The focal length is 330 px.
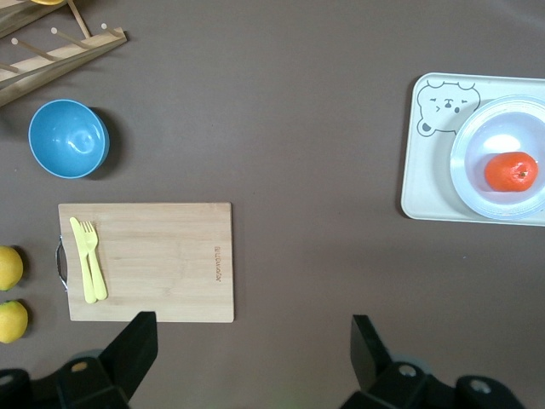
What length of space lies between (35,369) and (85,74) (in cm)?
60.7

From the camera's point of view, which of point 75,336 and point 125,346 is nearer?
point 125,346

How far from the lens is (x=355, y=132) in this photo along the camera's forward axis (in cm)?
60.9

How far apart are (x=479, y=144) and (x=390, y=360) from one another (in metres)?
0.62

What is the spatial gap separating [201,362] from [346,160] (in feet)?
1.63

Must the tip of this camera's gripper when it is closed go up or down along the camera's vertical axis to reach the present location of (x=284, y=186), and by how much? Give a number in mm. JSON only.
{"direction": "up", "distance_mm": 104}

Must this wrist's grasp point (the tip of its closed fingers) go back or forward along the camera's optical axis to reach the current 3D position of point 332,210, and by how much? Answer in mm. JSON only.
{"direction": "forward", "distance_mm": 464}

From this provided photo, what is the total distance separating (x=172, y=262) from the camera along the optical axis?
63.5cm

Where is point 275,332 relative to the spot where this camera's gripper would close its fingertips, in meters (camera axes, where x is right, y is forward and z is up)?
(0.011, 0.498, -0.188)

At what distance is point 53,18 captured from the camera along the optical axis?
0.59m

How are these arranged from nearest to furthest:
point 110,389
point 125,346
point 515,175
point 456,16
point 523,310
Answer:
point 110,389
point 125,346
point 515,175
point 456,16
point 523,310

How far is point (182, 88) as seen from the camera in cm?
60.1

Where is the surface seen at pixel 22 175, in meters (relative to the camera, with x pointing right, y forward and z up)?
(-0.484, 0.626, 0.063)

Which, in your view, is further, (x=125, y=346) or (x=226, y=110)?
(x=226, y=110)

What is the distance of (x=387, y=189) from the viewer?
62.2 cm

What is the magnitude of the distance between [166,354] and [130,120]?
18.49 inches

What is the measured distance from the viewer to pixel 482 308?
65.0 cm

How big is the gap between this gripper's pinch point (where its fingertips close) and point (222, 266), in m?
0.48

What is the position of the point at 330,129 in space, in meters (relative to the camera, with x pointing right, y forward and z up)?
(0.103, 0.608, 0.146)

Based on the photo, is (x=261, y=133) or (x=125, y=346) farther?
(x=261, y=133)

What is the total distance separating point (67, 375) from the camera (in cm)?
10.2

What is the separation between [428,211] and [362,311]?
233 mm

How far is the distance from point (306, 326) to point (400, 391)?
0.59 m

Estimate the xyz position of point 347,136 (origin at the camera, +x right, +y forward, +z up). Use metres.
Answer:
(0.133, 0.610, 0.132)

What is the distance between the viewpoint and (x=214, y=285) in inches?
25.19

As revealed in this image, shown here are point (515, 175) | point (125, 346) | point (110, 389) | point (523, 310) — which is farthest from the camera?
point (523, 310)

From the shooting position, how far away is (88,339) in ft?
2.20
